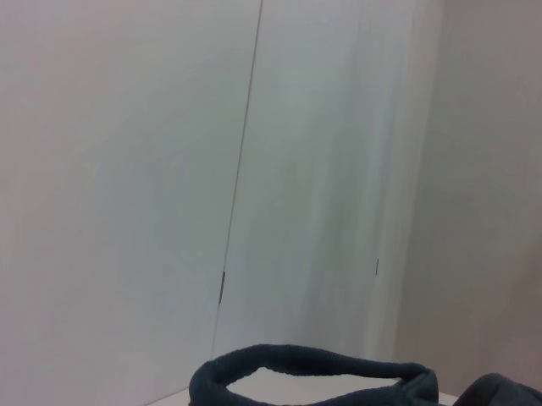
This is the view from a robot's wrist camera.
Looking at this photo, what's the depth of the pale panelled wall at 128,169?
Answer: about 50.5 cm
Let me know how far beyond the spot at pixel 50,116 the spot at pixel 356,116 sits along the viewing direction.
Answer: about 60.4 cm
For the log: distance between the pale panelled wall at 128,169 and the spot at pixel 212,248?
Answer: about 18.3 cm
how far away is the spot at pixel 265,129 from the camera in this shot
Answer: about 72.3 cm
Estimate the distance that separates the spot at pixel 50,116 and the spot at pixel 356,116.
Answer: about 70.7 cm
